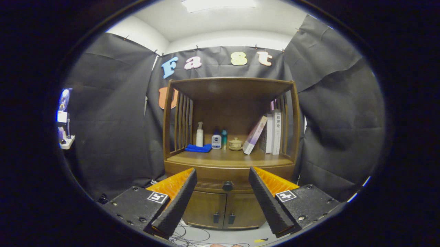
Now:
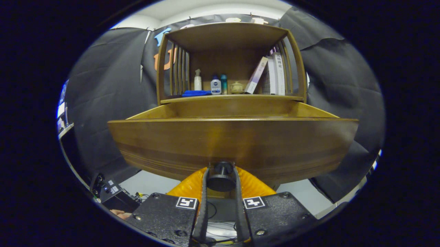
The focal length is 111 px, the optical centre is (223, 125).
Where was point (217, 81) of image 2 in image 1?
[218, 136]
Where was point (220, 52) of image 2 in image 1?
[223, 103]
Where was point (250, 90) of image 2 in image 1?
[247, 151]
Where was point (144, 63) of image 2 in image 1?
[149, 96]
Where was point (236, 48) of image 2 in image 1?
[238, 100]
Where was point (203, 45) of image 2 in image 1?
[207, 96]
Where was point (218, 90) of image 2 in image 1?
[218, 145]
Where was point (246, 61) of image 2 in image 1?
[247, 114]
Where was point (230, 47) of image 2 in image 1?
[232, 98]
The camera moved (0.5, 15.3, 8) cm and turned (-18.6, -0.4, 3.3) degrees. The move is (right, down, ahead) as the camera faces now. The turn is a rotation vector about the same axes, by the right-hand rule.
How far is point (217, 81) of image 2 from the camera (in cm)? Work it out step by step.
In image 1: (218, 136)
Lens distortion: too large to triangulate
Estimated depth ≈ 59.6 cm
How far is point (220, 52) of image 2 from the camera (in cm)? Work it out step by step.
In image 1: (223, 103)
Lens distortion: too large to triangulate
Estimated depth ≈ 56.9 cm
